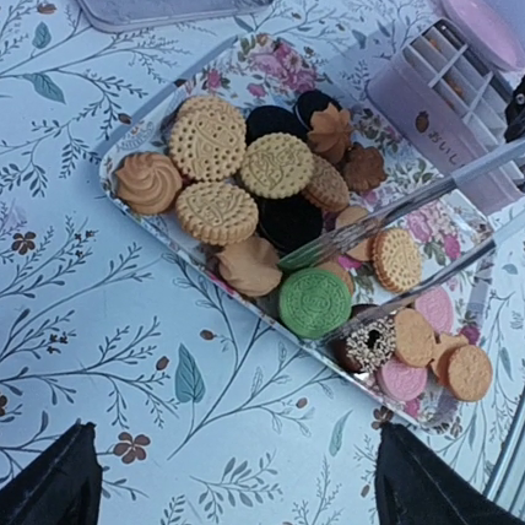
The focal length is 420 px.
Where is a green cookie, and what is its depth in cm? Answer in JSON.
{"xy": [315, 301], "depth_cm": 24.0}
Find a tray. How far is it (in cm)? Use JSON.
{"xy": [260, 70], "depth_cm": 32.7}
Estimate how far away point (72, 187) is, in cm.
23.7
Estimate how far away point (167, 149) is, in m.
0.27
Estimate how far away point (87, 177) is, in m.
0.24
